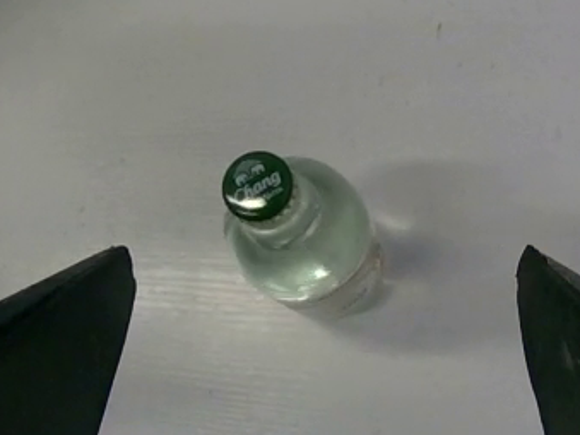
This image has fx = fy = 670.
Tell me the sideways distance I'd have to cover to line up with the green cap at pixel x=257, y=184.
left 2.7 cm
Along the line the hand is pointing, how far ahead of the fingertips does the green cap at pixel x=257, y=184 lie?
around 7.4 cm
